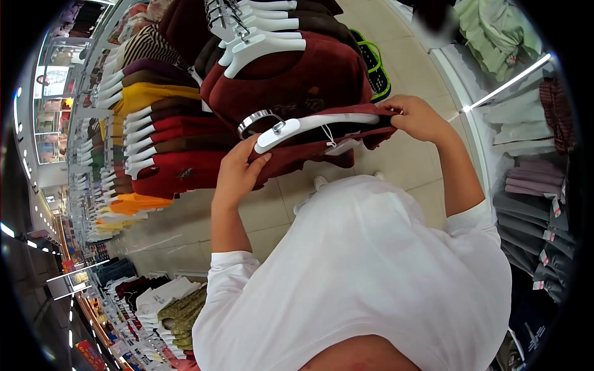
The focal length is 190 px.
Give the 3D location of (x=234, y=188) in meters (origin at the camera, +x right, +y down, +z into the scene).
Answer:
(-0.098, -0.006, 0.315)

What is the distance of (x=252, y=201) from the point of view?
1531 millimetres

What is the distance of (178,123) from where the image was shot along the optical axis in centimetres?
49.8

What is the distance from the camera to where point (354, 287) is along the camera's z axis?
0.182m

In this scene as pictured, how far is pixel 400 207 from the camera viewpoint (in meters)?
0.283

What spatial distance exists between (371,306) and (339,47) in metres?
0.434

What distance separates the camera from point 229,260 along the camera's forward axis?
1.162ft

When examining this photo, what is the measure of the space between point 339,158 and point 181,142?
1.894ft

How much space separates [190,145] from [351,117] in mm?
454

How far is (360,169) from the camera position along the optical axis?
1258mm

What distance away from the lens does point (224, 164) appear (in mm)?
320

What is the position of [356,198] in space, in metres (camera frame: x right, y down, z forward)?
(0.111, 0.012, 0.312)

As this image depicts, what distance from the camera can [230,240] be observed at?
13.72 inches

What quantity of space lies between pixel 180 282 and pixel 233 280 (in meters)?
1.533

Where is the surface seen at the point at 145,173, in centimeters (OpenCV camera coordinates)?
(-55.8, -7.0, 56.7)

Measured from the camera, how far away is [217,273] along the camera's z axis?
1.101ft
